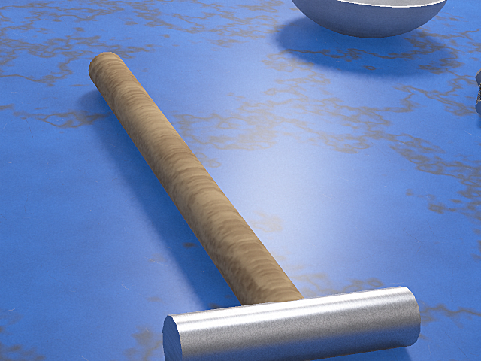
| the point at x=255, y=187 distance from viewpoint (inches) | 24.3 |
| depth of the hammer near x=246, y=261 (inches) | 19.4 |
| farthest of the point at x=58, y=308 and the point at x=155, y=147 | point at x=155, y=147 |
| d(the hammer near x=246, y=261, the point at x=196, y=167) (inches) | 3.8 |
